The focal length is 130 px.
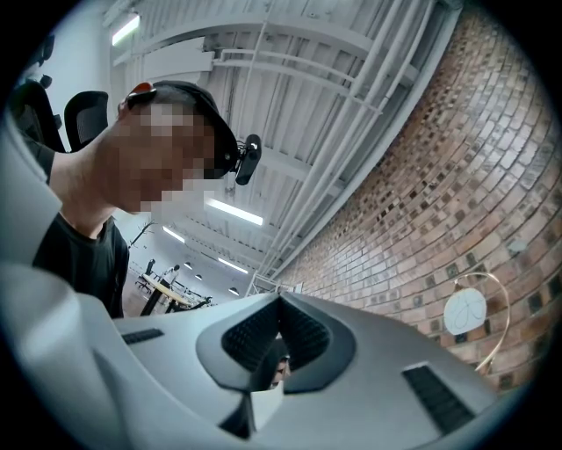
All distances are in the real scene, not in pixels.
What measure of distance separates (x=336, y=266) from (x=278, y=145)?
1.829 meters

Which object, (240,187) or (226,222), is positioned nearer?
(240,187)

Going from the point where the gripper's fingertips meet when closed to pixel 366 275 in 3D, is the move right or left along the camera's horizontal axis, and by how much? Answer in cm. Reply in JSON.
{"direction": "right", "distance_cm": 57.8}

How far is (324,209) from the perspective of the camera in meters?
2.369

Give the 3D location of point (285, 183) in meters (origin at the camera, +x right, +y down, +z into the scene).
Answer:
(0.115, -0.721, 2.296)

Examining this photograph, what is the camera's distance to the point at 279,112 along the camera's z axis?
1.511 meters

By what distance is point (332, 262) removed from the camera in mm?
1260

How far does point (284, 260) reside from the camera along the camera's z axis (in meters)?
4.178

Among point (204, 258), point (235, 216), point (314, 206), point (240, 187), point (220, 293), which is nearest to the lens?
point (314, 206)

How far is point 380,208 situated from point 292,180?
1.582 meters

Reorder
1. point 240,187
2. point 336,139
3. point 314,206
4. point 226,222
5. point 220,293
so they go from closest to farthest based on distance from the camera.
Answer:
point 336,139, point 314,206, point 240,187, point 226,222, point 220,293

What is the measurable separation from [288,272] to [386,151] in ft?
8.698

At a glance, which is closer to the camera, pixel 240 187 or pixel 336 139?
pixel 336 139

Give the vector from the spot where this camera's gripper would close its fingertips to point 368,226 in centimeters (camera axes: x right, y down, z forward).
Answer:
(71.1, -3.4, 83.1)

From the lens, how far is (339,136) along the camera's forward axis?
55.17 inches

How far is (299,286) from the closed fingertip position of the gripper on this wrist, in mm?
1907

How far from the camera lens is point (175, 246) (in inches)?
180.92

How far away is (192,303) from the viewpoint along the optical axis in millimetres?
2915

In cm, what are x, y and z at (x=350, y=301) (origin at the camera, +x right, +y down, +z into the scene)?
(48.6, 53.1, 76.5)

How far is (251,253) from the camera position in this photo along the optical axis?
4356mm

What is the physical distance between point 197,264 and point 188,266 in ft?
1.197

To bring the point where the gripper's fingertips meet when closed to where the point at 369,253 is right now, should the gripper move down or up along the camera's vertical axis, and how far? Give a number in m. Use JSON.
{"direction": "down", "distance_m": 0.154}

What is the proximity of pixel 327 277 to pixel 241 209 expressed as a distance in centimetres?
172.8

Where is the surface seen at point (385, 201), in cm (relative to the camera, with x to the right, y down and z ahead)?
(78.8, -16.5, 83.1)

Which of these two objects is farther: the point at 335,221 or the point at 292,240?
the point at 292,240

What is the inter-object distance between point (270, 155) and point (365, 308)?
2032 mm

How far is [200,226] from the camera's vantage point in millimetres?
4373
